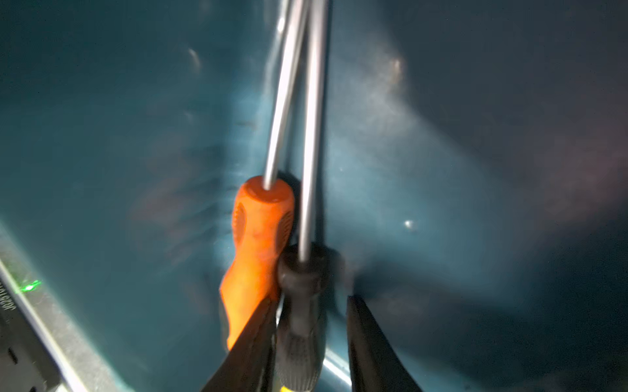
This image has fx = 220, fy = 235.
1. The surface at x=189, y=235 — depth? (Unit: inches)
About 3.8in
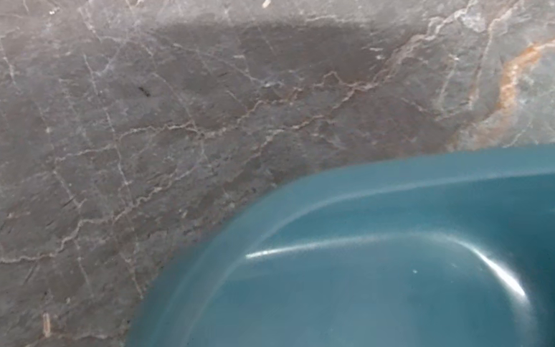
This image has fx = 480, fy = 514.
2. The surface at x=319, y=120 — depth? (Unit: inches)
About 6.9in
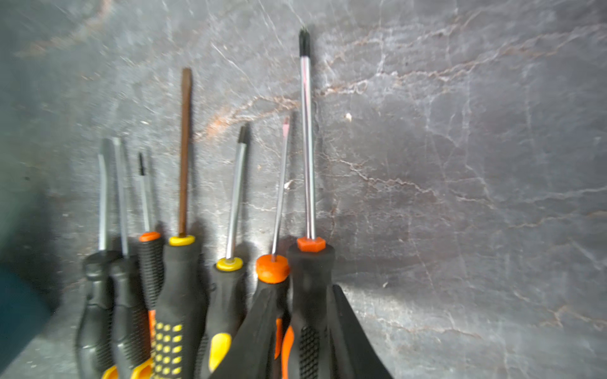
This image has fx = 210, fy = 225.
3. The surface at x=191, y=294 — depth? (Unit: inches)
About 5.0in
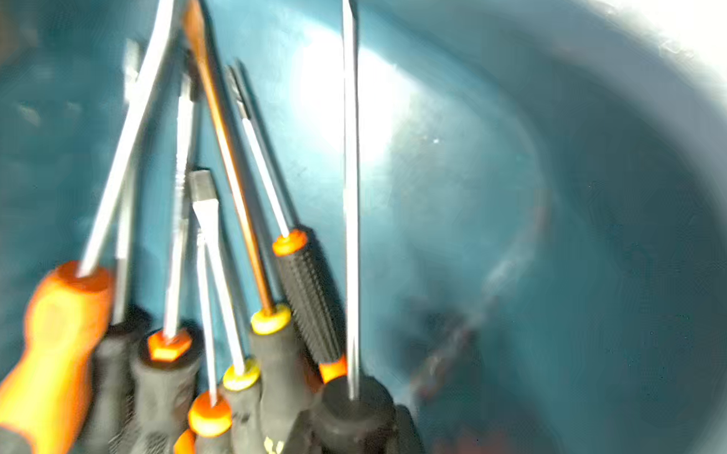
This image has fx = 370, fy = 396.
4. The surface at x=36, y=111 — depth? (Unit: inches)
About 3.4in
